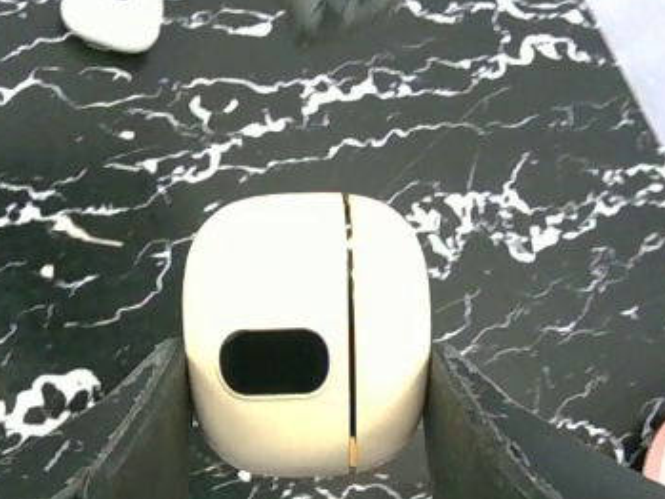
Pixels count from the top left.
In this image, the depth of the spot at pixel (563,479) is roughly 3.1 inches.
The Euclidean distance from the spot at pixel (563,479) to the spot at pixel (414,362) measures 2.1 inches.
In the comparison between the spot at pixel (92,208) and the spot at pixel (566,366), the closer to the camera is the spot at pixel (92,208).
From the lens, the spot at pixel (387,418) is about 5.2 inches away.
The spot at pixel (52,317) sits 13.7 inches from the camera.
